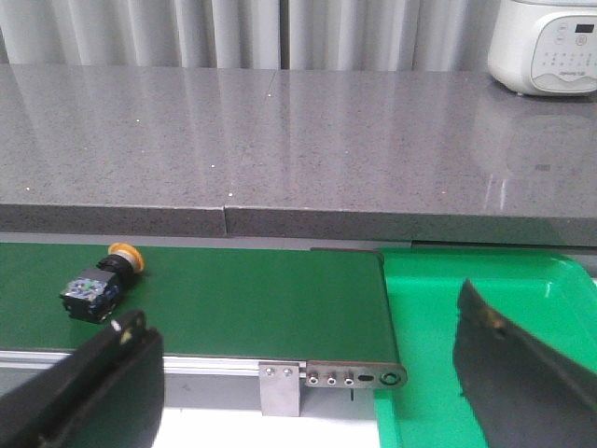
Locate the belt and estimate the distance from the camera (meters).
column 253, row 299, 0.439 meters
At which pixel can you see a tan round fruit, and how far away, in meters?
No tan round fruit in view.
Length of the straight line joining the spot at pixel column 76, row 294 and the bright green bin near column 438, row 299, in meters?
0.384
